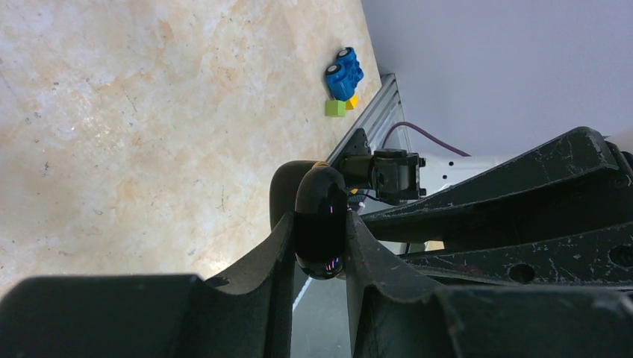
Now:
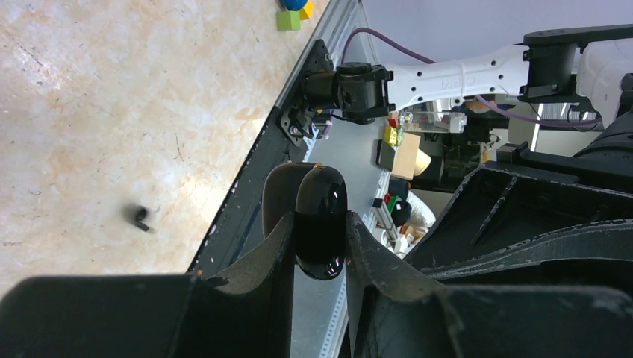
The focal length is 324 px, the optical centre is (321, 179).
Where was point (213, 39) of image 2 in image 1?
[270, 113]
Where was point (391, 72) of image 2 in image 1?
[423, 159]
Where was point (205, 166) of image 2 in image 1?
[242, 221]
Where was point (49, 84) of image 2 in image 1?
[137, 126]
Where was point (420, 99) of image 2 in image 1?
[451, 187]
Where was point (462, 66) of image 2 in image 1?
[495, 161]
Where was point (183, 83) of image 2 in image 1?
[238, 144]
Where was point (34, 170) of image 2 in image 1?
[104, 192]
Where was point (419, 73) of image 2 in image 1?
[450, 163]
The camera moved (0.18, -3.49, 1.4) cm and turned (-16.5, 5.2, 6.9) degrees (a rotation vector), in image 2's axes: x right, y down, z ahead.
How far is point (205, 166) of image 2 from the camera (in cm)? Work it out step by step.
In image 1: (242, 221)
Lens distortion: small
Without the rotation = (242, 221) rotated by (16.5, -5.2, -6.9) degrees = (210, 138)
Shift in y = 138 − 166 = -28 px
Pixels from centre = 138 − 179 = -41 px
Depth = (focal length × move down − pixels from centre × move ahead) / shift = (324 × (-3.49) − (-41) × 1.4) / (-28) = (-1130.76 − (-57.4)) / (-28) = -1073.36 / (-28) = 38.3 cm
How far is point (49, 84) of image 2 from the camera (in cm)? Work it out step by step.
In image 1: (137, 126)
Lens distortion: small
Without the rotation = (137, 126) rotated by (16.5, -5.2, -6.9) degrees = (65, 45)
Shift in y = 45 − 84 = -39 px
Pixels from centre = 45 − 179 = -134 px
Depth = (focal length × move down − pixels from centre × move ahead) / shift = (324 × (-3.49) − (-134) × 1.4) / (-39) = (-1130.76 − (-187.6)) / (-39) = -943.16 / (-39) = 24.2 cm
